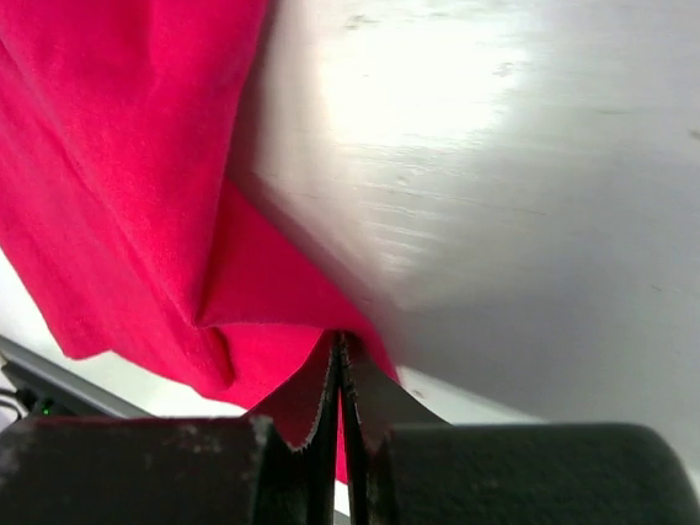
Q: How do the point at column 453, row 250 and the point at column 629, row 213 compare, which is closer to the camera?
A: The point at column 629, row 213.
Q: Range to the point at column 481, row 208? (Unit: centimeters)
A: 9.7 centimetres.
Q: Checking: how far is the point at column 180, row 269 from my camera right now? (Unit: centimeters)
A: 14.1 centimetres.
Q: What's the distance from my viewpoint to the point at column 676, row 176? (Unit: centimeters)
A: 7.6 centimetres.
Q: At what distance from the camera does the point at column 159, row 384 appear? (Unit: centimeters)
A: 26.8 centimetres.
